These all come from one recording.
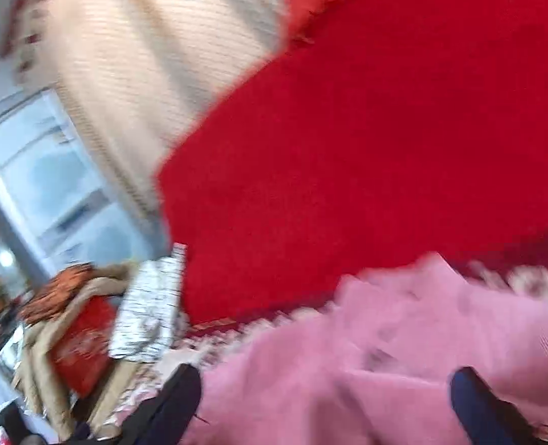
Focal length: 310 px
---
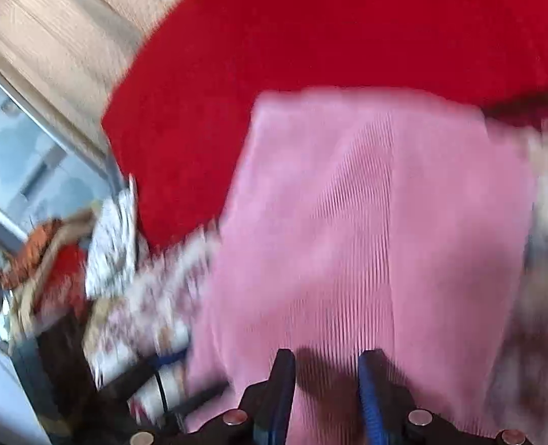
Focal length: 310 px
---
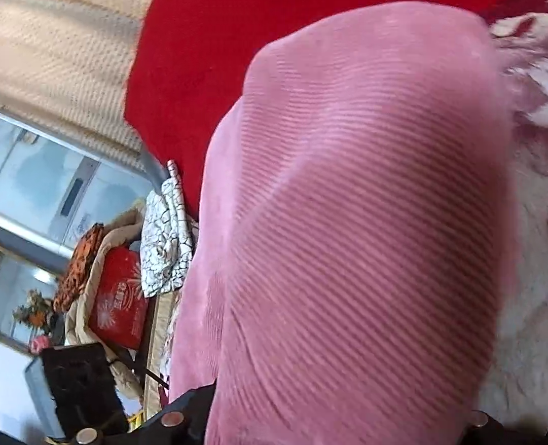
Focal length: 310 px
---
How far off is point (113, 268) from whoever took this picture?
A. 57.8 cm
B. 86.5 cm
B
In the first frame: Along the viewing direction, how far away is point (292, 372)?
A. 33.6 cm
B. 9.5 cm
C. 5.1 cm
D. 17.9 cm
A
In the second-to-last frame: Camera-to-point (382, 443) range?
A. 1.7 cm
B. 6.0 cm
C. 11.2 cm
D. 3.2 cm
B
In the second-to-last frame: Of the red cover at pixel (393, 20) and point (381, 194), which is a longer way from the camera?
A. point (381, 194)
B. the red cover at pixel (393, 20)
B
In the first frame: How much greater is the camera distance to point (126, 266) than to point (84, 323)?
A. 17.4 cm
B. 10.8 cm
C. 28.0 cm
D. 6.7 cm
C
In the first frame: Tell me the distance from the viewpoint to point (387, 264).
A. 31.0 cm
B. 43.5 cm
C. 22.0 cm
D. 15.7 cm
B
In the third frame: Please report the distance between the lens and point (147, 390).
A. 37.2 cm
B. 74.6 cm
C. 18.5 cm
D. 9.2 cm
B
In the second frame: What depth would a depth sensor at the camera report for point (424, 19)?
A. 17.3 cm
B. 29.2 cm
B
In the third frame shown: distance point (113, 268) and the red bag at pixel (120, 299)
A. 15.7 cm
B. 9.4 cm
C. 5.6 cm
B
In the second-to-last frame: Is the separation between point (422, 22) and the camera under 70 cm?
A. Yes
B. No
A
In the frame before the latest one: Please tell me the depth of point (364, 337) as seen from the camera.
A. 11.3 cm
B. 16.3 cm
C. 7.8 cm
A
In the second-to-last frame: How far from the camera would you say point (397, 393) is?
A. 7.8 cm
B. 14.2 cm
A
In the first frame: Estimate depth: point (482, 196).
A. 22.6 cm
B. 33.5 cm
B
